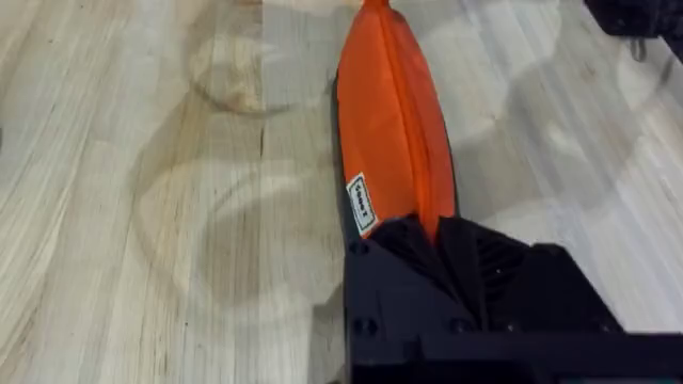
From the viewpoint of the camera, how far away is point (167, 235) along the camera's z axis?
0.27m

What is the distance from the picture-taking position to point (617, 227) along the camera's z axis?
309 mm

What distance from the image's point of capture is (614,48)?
0.43 meters

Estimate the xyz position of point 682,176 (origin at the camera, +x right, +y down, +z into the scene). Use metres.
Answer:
(0.301, -0.017, 0.340)

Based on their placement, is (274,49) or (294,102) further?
(274,49)

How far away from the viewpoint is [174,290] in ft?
0.84

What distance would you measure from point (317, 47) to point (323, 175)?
151 millimetres

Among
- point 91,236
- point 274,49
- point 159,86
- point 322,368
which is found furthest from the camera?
point 274,49

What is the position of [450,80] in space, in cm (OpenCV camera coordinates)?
(10.9, -11.2, 37.7)

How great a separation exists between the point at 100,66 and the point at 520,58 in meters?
0.41

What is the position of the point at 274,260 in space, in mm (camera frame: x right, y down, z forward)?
(-44, 45, 271)

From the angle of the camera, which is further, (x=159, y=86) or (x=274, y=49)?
(x=274, y=49)

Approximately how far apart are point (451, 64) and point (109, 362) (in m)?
0.38

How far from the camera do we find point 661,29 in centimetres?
43.3

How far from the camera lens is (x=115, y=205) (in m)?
0.28

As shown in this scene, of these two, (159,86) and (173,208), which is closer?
(173,208)

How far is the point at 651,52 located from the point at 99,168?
21.99 inches

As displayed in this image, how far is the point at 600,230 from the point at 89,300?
37.2 cm

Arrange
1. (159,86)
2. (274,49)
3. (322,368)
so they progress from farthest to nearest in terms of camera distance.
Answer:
(274,49), (159,86), (322,368)

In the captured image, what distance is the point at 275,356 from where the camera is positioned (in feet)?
0.79

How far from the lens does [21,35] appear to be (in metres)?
0.36

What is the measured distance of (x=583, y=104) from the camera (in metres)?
0.38

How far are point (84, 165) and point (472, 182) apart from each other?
304mm
